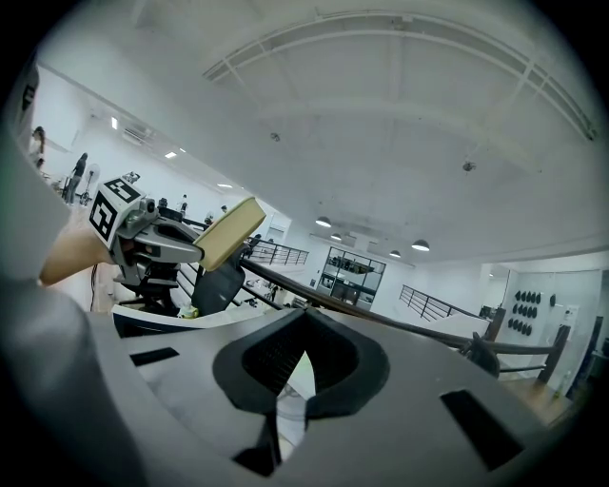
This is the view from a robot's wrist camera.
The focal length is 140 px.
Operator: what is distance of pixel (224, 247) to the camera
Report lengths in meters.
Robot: 0.226
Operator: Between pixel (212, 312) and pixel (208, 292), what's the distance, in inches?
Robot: 6.6
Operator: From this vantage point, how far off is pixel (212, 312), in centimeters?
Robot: 84.9
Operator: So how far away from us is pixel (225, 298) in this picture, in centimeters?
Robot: 85.2
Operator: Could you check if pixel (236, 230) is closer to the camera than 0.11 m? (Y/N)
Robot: N.
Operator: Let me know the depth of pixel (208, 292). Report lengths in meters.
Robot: 0.946
